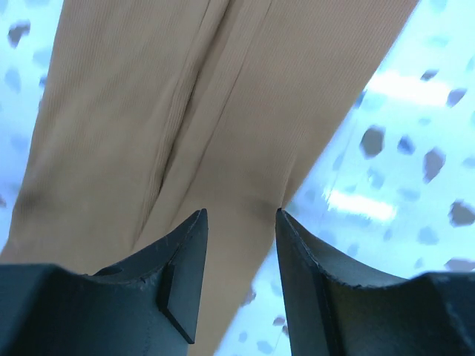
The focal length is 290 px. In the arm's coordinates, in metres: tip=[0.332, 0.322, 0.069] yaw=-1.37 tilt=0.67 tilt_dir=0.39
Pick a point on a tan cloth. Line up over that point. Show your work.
Tan cloth: at (183, 107)
Where the gripper would land: (253, 190)
Error right in the image ≈ -0.046 m
Error up in the image ≈ 0.056 m
Image right, in the arm's axes = (cos(yaw), sin(yaw)) = (cos(-1.37), sin(-1.37)) = (0.199, -0.980)
Image up, in the arm's axes = (-sin(yaw), cos(yaw)) = (0.980, 0.199)
Move = error right × image right + error up × image up = -0.046 × (0.199, -0.980) + 0.056 × (0.980, 0.199) = (0.046, 0.056) m
Goal = tip + move = (0.332, 0.322) + (0.046, 0.056) = (0.378, 0.378) m
Length of the move = √(0.046² + 0.056²) = 0.072 m
Lined up before moving (within 0.02 m)? 0.072 ≥ 0.02, so no
